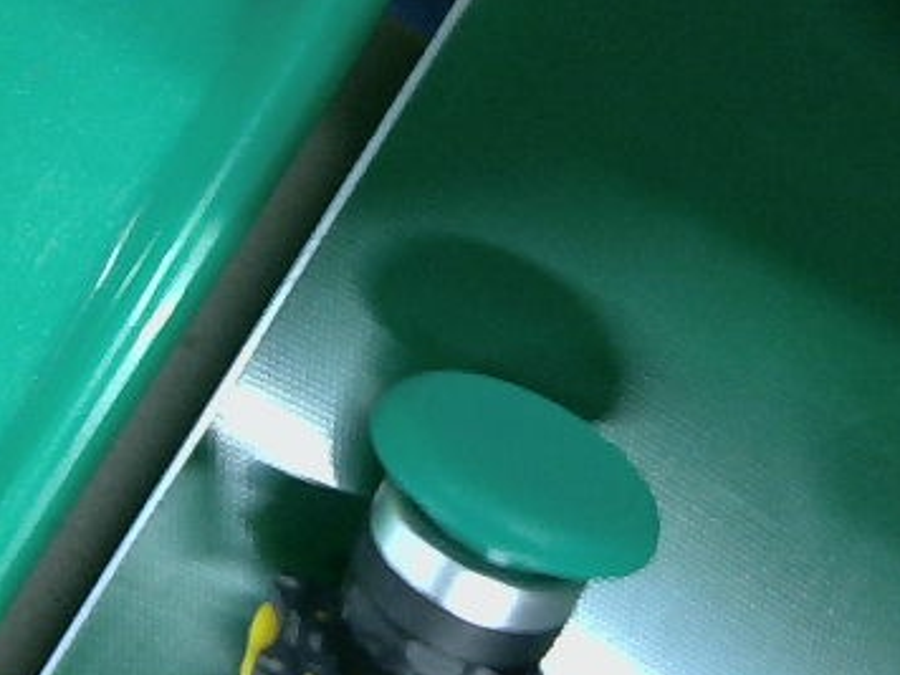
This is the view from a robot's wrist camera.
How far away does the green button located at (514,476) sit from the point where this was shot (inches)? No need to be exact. 6 in
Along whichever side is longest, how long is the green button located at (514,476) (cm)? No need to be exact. 4 cm
